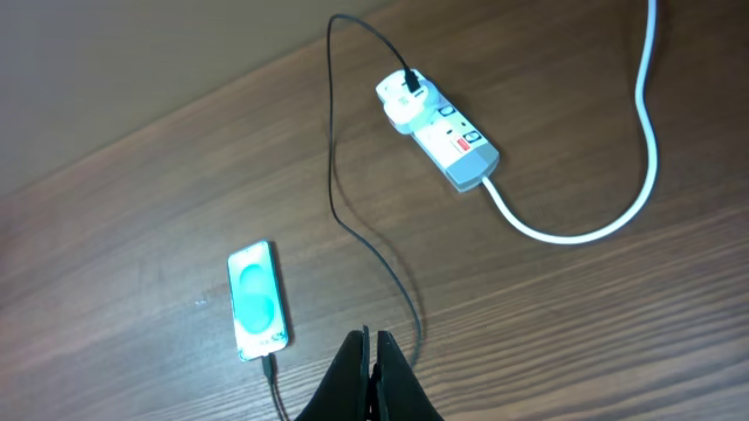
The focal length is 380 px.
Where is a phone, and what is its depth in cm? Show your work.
Position in the image: (261, 332)
Opposite edges: (244, 248), (265, 354)
Span in pixels = √((265 − 244)² + (354 − 248)²) = 108 px
Real span ≈ 14.7 cm
Distance = focal length × real span / span in pixels = 380 × 14.7 / 108 = 51.7 cm
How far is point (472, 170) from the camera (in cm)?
45.1
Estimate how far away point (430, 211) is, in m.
0.47
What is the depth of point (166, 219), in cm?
61.0
